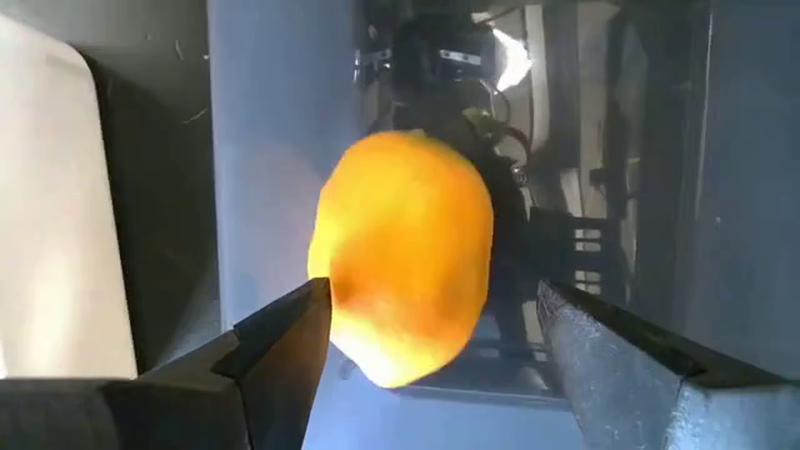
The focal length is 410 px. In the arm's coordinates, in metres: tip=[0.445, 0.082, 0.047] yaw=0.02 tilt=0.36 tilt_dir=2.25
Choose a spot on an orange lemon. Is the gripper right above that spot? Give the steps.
Orange lemon: at (406, 256)
Spot straight below the gripper: (440, 299)
Offset right in the image ~ -0.007 m
Offset up in the image ~ 0.013 m
Image right, in the arm's axes = (cos(yaw), sin(yaw)) = (cos(0.02), sin(0.02)) = (1.000, 0.020)
Image up, in the arm's axes = (-sin(yaw), cos(yaw)) = (-0.020, 1.000)
Move = offset right * image right + offset up * image up = -0.007 * (1.000, 0.020) + 0.013 * (-0.020, 1.000) = (-0.007, 0.013) m
Goal = tip + move = (0.445, 0.082) + (-0.007, 0.013) = (0.438, 0.095) m
Length of the move = sqrt((-0.007)**2 + 0.013**2) = 0.015 m
Lined up (within 0.02 m)? 0.015 < 0.02, so yes
